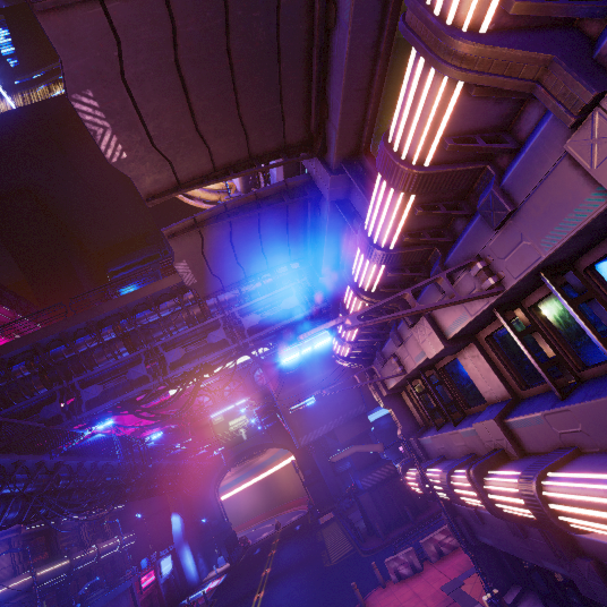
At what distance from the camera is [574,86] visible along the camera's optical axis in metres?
3.06

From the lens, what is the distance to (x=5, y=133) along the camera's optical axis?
61.9 meters

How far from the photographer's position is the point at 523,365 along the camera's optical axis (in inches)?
252

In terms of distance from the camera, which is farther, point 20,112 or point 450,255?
point 20,112

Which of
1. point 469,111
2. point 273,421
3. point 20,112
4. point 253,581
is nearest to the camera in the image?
point 469,111

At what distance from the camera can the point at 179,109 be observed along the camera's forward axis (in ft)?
22.1

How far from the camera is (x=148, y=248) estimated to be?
253 feet

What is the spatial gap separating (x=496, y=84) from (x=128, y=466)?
103 ft

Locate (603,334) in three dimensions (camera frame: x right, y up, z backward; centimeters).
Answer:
(396, -42, -477)

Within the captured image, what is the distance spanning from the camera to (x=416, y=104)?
13.3 ft

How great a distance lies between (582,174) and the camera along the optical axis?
3549 mm

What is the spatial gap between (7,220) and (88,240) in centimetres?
1669

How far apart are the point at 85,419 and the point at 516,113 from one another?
913 inches

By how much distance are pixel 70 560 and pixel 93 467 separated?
1864 centimetres

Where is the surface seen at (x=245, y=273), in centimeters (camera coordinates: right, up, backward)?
(-202, 101, -1260)

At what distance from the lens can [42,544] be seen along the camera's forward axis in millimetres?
32231

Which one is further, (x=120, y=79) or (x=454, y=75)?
(x=120, y=79)

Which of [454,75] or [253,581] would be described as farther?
[253,581]

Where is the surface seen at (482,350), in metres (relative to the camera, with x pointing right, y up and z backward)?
(3.46, -0.92, -6.95)

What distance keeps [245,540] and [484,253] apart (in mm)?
60526

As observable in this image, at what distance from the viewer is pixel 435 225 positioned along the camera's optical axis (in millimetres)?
5848

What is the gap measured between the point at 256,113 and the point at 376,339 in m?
6.42

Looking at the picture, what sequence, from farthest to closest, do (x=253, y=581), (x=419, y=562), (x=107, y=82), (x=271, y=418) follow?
(x=271, y=418)
(x=253, y=581)
(x=419, y=562)
(x=107, y=82)
